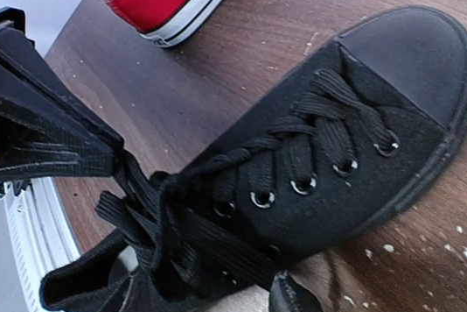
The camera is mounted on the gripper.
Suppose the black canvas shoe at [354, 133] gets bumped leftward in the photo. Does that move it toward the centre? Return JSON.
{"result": "yes"}
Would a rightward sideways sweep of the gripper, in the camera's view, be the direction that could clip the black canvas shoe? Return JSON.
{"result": "yes"}
